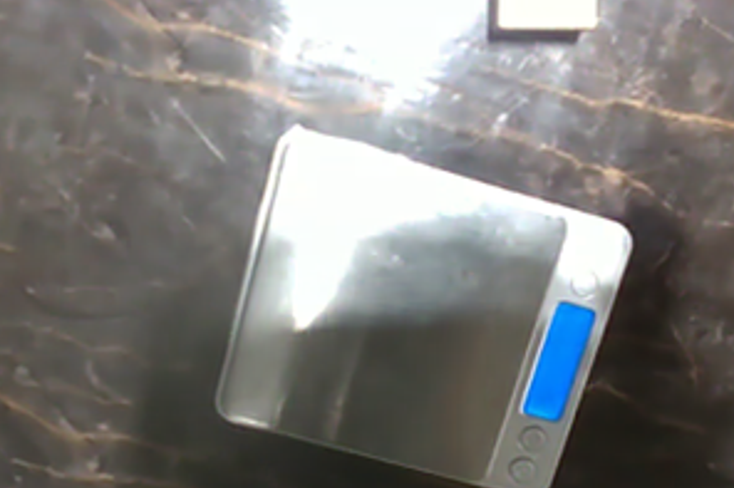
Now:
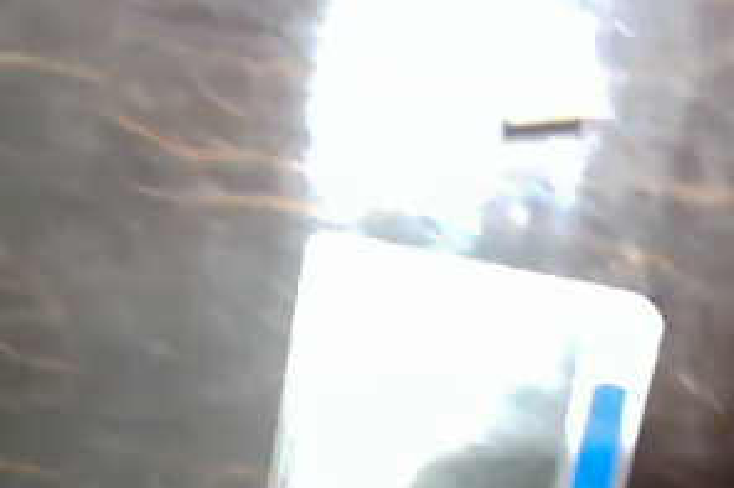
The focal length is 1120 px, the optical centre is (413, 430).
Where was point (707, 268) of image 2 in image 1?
[683, 194]
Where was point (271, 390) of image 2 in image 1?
[222, 285]
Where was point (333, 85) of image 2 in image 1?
out of view
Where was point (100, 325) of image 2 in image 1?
[38, 201]
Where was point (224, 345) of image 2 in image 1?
[173, 233]
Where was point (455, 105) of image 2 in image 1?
out of view
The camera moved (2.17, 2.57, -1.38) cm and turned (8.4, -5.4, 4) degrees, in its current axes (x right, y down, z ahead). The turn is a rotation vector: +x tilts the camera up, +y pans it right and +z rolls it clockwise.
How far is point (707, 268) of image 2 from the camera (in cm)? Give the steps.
Match in image 1: (683, 194)
Lens distortion: small
With the camera's turn undone = (683, 194) rotated by (-8.4, 5.4, -4) degrees = (779, 336)
Parallax in x = 779 − 707 = 72 px
Pixels from centre = 779 − 413 = 366 px
Depth = (focal length × move right − pixels from centre × move ahead) ÷ parallax = (1120 × 2.17 − 366 × (-1.38)) ÷ 72 = (2430.4 − (-505.08)) ÷ 72 = 2935.48 ÷ 72 = 40.8 cm
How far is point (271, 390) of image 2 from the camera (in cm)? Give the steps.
Match in image 1: (222, 285)
Lens distortion: small
With the camera's turn undone = (222, 285) rotated by (-8.4, 5.4, -4) degrees = (327, 460)
Parallax in y = 460 − 390 = 70 px
Pixels from centre = 460 − 430 = 30 px
Depth = (focal length × move down − pixels from centre × move ahead) ÷ parallax = (1120 × 2.57 − 30 × (-1.38)) ÷ 70 = (2878.4 − (-41.4)) ÷ 70 = 2919.8 ÷ 70 = 41.7 cm
